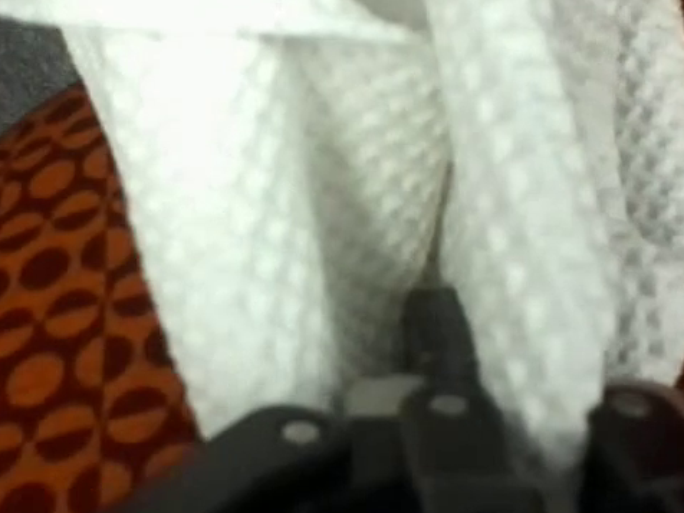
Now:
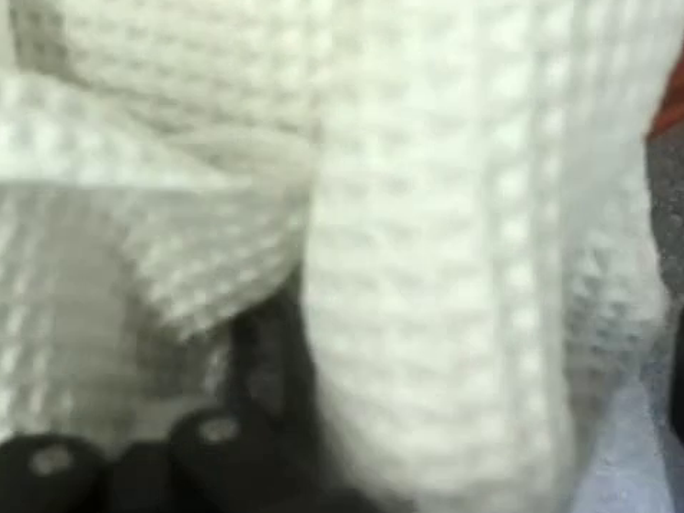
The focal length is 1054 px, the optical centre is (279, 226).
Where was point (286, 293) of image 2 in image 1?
moved
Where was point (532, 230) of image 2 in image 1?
moved
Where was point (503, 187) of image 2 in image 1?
moved
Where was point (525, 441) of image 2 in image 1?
moved
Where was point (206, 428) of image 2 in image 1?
on the gripper
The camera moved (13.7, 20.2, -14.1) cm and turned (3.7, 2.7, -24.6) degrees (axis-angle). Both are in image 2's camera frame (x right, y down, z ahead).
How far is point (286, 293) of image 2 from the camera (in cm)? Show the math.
Same point in image 1: it moved, so can't triangulate
Depth by eye ~ 14.9 cm
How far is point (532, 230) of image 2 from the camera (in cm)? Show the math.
Same point in image 1: it moved, so can't triangulate
Depth by eye ~ 12.0 cm
